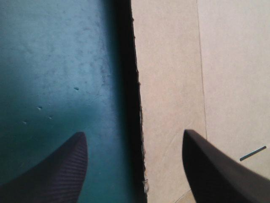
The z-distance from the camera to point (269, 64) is 29.8 cm.
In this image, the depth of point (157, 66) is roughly 19.0 cm.
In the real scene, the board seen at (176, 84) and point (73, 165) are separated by 13.9 cm, point to point.
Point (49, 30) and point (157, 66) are 9.4 cm apart.
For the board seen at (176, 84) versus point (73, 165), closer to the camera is point (73, 165).
